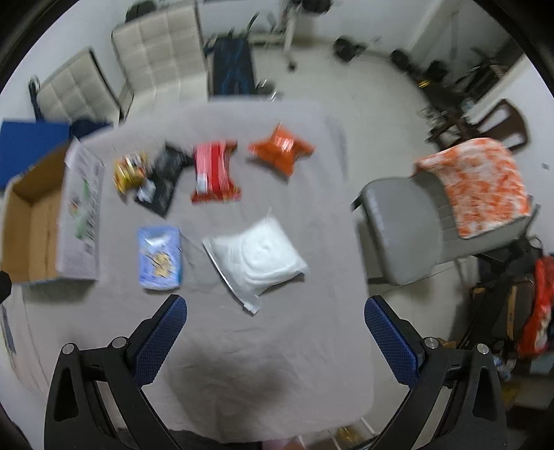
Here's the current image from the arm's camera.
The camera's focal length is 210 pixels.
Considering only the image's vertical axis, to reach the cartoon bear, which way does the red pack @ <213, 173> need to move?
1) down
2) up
1)
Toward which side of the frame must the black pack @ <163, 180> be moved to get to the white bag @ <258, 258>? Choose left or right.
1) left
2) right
2)
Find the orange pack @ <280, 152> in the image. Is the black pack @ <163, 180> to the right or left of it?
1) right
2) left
2)
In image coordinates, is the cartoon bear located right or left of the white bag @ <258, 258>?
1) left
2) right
1)
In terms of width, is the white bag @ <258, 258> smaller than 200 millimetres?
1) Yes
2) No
1)
